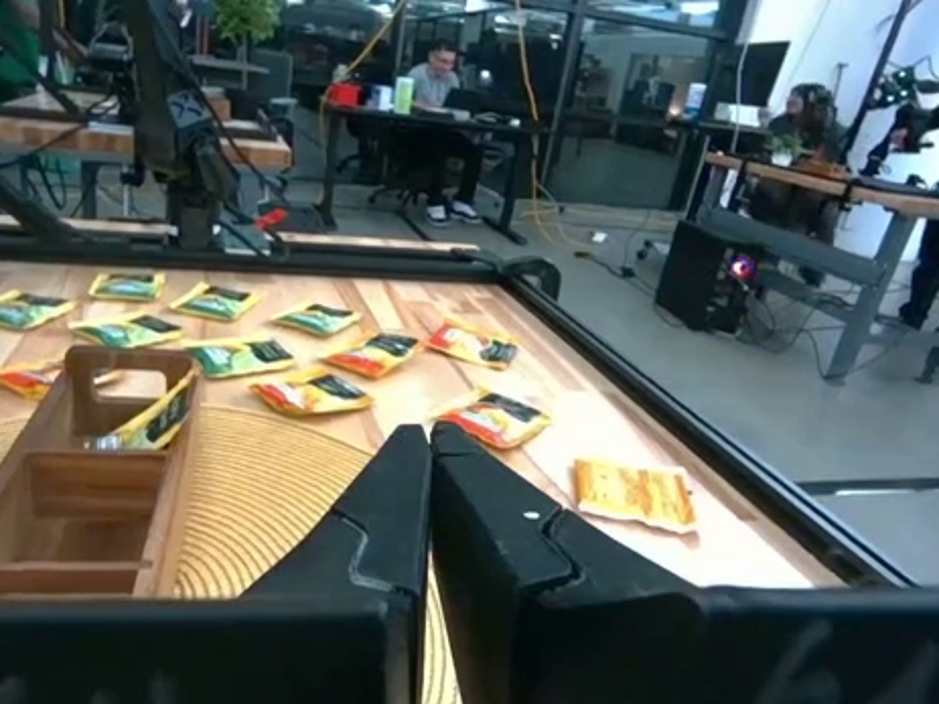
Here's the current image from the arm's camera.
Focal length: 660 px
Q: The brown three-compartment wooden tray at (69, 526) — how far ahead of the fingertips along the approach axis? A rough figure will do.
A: 17 centimeters.
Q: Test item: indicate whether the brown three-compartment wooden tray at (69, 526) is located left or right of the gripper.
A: Left.
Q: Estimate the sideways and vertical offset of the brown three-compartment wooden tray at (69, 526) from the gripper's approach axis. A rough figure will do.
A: Left by 16 centimeters, down by 14 centimeters.
